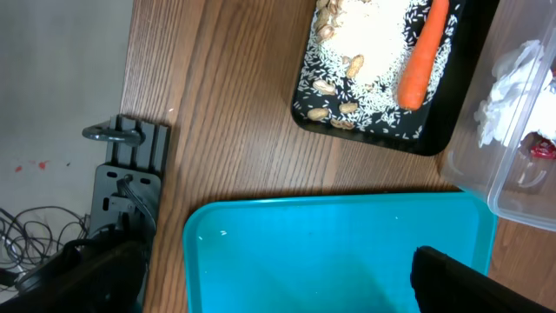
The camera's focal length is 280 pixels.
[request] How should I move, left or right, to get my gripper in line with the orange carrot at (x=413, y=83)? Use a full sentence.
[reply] To line up with the orange carrot at (x=413, y=83), the gripper must shift right.
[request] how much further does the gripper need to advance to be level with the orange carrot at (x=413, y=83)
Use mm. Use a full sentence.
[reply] The forward distance from the fingertips along the approach axis to the orange carrot at (x=413, y=83) is 244 mm.
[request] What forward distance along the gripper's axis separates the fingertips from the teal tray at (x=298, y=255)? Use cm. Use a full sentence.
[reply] Ignoring sideways offset, the teal tray at (x=298, y=255) is ahead of the fingertips along the tool axis by 21.0 cm.
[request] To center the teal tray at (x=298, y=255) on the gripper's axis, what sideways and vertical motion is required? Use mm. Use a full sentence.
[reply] Aligning the claw with the teal tray at (x=298, y=255) in the end effector's frame takes 26 mm to the right and 211 mm down.
